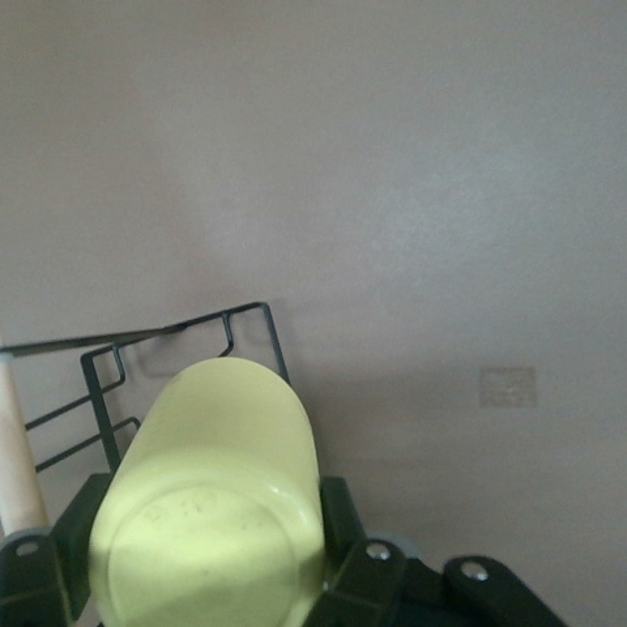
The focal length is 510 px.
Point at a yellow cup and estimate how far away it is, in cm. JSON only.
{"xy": [208, 529], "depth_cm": 11.8}
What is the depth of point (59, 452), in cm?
35.6
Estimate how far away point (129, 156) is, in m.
0.339
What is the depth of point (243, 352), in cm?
32.3
